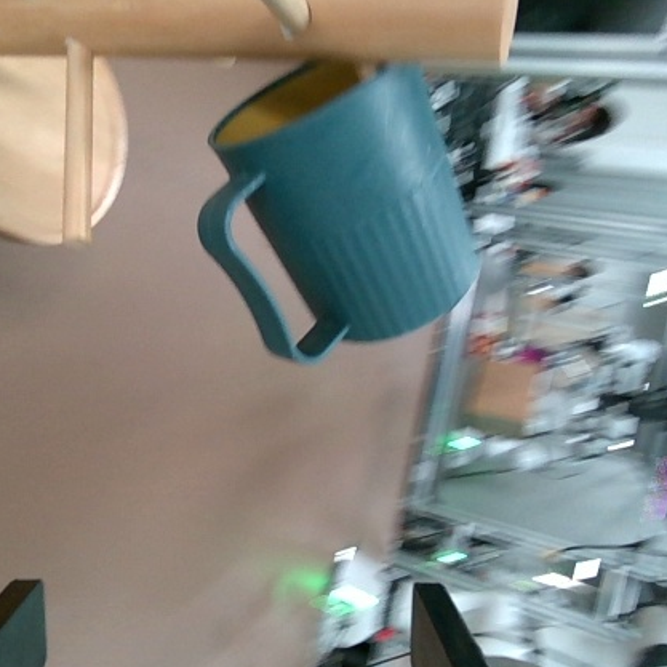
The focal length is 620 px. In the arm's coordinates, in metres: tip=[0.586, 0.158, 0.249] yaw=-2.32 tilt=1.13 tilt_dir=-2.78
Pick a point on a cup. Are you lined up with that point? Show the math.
Cup: pixel (354, 208)
Where the gripper would land if lowered vertically: left of the image
Error right in the image ~ 0.103 m
Error up in the image ~ 0.076 m
Image right, in the arm's axes = (cos(yaw), sin(yaw)) = (cos(-2.32), sin(-2.32)) = (-0.681, -0.732)
Image up, in the arm's axes = (-sin(yaw), cos(yaw)) = (0.732, -0.681)
Move = error right * image right + error up * image up = 0.103 * (-0.681, -0.732) + 0.076 * (0.732, -0.681) = (-0.015, -0.127) m
New position = tip + move = (0.586, 0.158) + (-0.015, -0.127) = (0.571, 0.031) m
Distance to move = sqrt((-0.015)**2 + (-0.127)**2) = 0.128 m
Lined up (within 0.02 m)? 0.128 >= 0.02, so no
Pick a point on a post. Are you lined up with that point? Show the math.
Post: pixel (170, 19)
Where the gripper would land if lowered vertically: left of the image
Error right in the image ~ 0.098 m
Error up in the image ~ 0.134 m
Image right, in the arm's axes = (cos(yaw), sin(yaw)) = (cos(-2.32), sin(-2.32)) = (-0.681, -0.732)
Image up, in the arm's axes = (-sin(yaw), cos(yaw)) = (0.732, -0.681)
Move = error right * image right + error up * image up = 0.098 * (-0.681, -0.732) + 0.134 * (0.732, -0.681) = (0.031, -0.163) m
New position = tip + move = (0.586, 0.158) + (0.031, -0.163) = (0.617, -0.005) m
Distance to move = sqrt(0.031**2 + (-0.163)**2) = 0.166 m
Lined up (within 0.02 m)? 0.166 >= 0.02, so no
